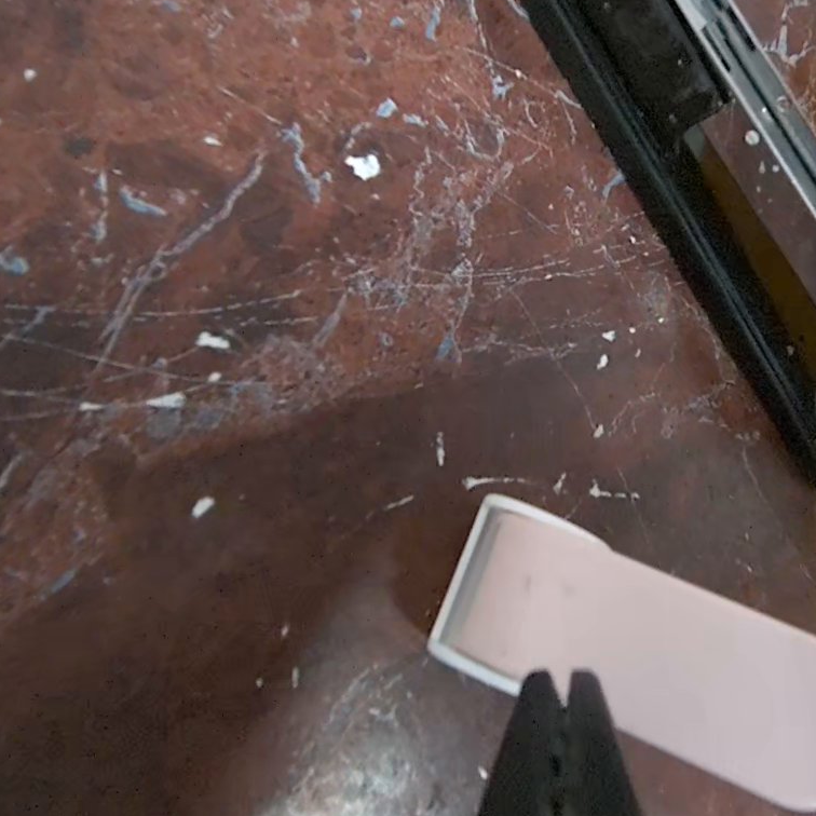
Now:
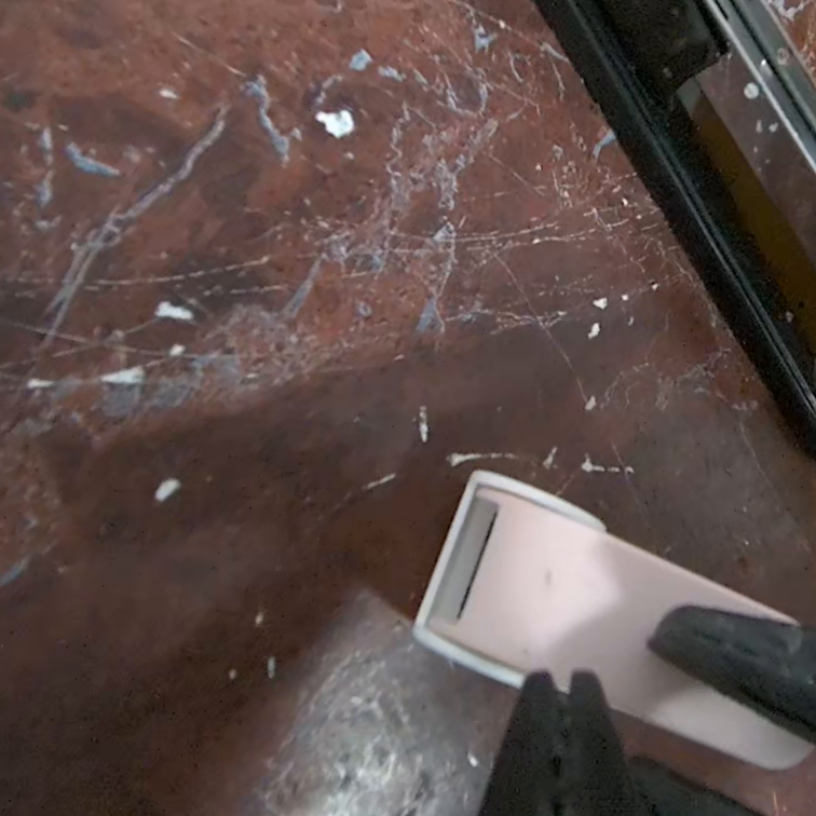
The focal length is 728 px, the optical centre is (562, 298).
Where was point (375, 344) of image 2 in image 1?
[396, 373]
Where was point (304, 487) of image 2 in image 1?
[329, 507]
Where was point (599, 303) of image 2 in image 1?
[608, 336]
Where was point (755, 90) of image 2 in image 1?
[755, 136]
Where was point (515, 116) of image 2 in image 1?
[529, 158]
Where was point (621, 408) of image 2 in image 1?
[627, 436]
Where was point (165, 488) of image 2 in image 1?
[201, 505]
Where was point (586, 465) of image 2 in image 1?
[594, 491]
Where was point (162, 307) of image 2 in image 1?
[202, 336]
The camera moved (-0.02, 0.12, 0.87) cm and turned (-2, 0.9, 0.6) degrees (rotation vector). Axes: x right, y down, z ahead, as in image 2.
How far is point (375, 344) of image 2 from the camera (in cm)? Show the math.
In image 1: (396, 373)
Lens distortion: small
With the camera's turn undone = (396, 373) rotated by (2, -0.9, -0.6) degrees = (385, 349)
Shift in x = 385 - 375 = 10 px
Pixels from centre = 385 - 562 = -177 px
Depth = (focal length * move right - pixels from centre * move ahead) / shift = (728 * (-0.02) - (-177) * 0.87) / 10 = (-14.56 - (-153.99)) / 10 = 139.43 / 10 = 13.9 cm
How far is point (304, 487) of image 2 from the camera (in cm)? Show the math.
In image 1: (329, 507)
Lens distortion: small, but non-square pixels can throw off triangulation
Estimated depth ~ 12.4 cm
